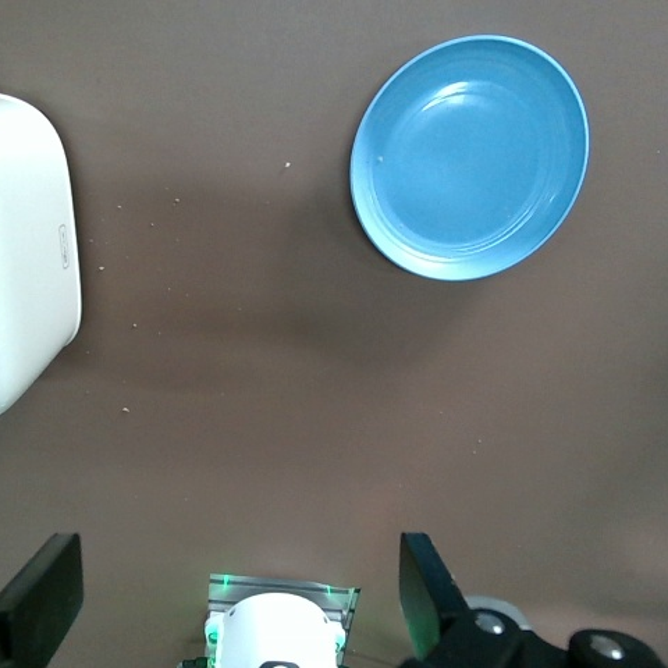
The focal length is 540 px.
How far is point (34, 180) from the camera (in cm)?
39.8
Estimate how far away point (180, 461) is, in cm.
61.1
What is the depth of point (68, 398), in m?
0.575
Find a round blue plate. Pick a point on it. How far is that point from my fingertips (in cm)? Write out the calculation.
Where the fingertips would meet: pixel (243, 544), depth ≈ 16.4 cm
Round blue plate: pixel (469, 160), depth ≈ 46.6 cm
Ahead = object depth - fingertip depth = 46.6 - 16.4 = 30.2 cm
Right of the fingertips ≈ 17.7 cm
Down from the fingertips ≈ -21.8 cm
Straight-line distance = sqrt(ahead^2 + right^2 + down^2) = sqrt(30.2^2 + 17.7^2 + (-21.8)^2) = 41.2 cm
